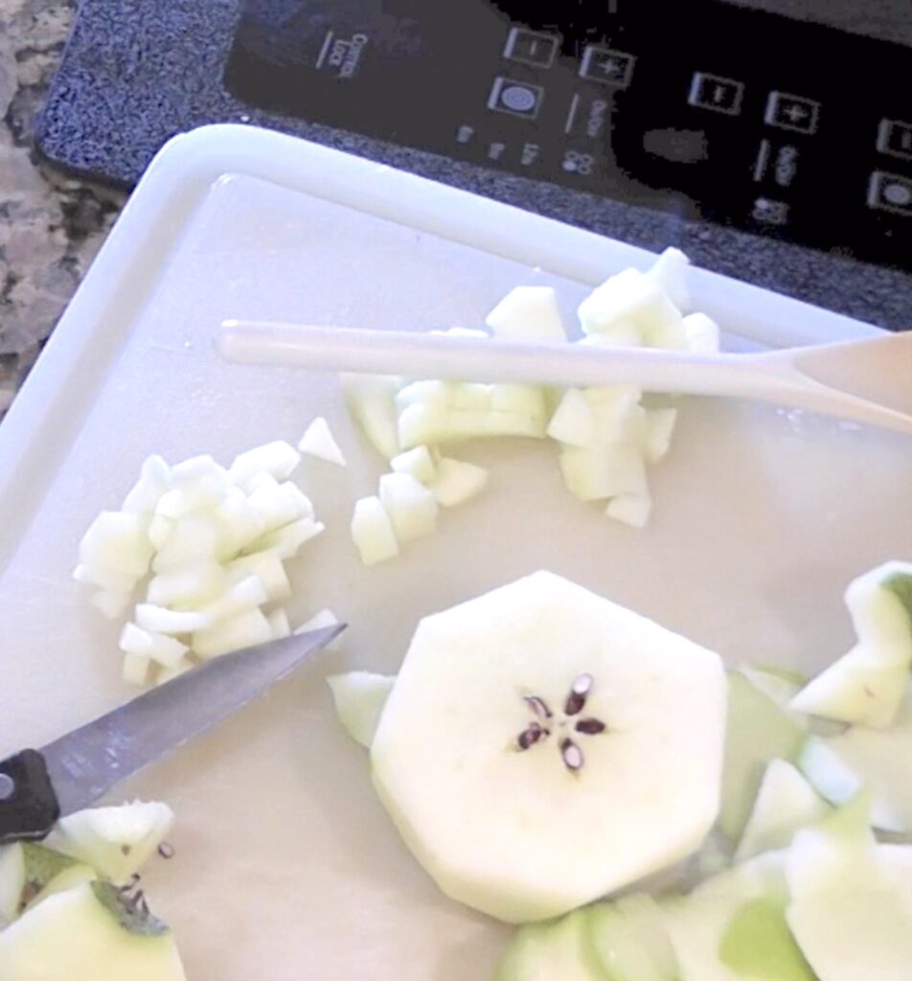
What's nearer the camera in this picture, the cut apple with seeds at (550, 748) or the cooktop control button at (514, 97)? The cut apple with seeds.
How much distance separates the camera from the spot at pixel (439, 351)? Around 46.3 cm.
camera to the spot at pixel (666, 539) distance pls Around 47.2 cm.
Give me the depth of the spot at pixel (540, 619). Around 43.2 cm.
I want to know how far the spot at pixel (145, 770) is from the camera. Around 43.8 cm.
